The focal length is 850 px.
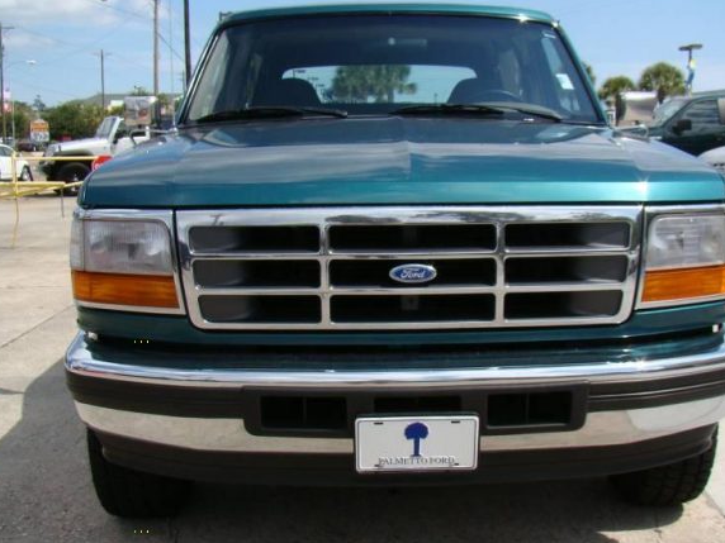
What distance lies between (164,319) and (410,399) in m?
0.74

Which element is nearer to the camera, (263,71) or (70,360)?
(70,360)

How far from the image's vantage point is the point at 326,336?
2.40 meters

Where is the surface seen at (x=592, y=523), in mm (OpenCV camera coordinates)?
(833, 913, 3033)

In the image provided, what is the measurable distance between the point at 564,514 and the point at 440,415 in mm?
1100

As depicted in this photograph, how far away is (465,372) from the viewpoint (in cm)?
229

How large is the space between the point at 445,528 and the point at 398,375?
992 millimetres

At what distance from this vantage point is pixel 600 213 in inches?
93.2

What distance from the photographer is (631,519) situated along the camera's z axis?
3058 mm

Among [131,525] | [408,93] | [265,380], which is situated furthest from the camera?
[408,93]

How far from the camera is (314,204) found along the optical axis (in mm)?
2330

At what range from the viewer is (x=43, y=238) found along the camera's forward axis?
11473 mm

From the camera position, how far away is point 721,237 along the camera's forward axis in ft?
8.29

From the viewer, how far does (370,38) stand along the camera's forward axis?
3.83m

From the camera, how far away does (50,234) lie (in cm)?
1188

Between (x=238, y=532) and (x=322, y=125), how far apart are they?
4.89ft

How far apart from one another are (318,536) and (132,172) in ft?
4.58

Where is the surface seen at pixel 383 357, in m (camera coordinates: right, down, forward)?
(0.06, 0.24, 2.38)

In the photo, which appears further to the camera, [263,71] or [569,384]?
[263,71]

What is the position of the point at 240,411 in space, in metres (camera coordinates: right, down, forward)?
(-0.33, 0.38, 2.31)

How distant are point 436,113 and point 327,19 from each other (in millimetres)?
875

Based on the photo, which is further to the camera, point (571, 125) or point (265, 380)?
point (571, 125)

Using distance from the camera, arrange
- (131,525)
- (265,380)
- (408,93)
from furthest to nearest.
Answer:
(408,93) > (131,525) > (265,380)
